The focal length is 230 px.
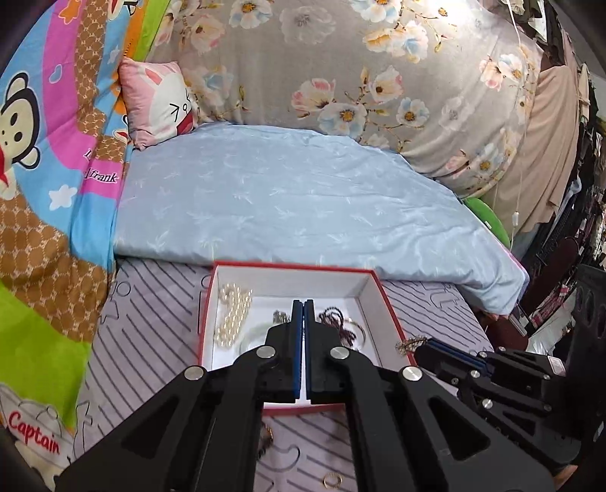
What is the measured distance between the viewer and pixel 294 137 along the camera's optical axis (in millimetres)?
911

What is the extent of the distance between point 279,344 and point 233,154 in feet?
2.284

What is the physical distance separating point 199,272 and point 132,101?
0.667 m

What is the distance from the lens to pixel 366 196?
2.074 ft

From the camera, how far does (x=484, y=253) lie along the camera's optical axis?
0.580m

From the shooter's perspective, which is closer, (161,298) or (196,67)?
(161,298)

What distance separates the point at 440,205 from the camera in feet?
2.625

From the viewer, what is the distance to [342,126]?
0.980 meters

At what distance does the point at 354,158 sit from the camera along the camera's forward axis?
34.69 inches

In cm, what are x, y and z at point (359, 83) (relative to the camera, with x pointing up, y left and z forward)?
(70.0, -24.3, 80.6)

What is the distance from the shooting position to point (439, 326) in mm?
350

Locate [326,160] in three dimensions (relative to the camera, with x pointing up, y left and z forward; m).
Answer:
(0.311, -0.084, 0.805)

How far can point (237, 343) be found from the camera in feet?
0.873

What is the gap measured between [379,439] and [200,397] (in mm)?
52

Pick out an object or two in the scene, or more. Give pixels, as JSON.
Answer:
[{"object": "dark bead bracelet", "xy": [267, 435]}]

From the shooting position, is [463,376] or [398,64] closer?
[463,376]

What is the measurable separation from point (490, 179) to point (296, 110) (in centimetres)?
106.7

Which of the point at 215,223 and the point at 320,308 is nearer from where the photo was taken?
the point at 320,308
